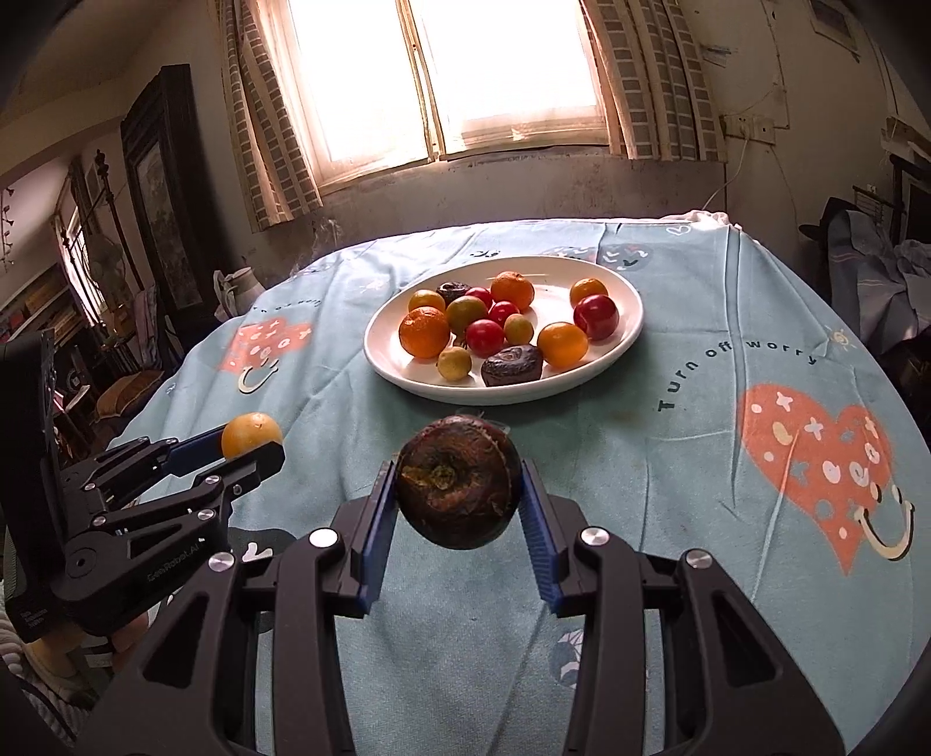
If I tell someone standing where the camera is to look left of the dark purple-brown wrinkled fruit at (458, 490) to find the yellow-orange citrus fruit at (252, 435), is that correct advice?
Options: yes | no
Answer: yes
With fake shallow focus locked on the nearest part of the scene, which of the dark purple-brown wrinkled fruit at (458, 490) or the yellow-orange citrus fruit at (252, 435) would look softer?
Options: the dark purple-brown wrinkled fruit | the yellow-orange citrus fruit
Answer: the yellow-orange citrus fruit
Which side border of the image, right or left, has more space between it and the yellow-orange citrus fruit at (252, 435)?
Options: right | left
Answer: right
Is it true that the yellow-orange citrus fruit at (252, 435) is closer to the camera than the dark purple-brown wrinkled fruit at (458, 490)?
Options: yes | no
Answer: no
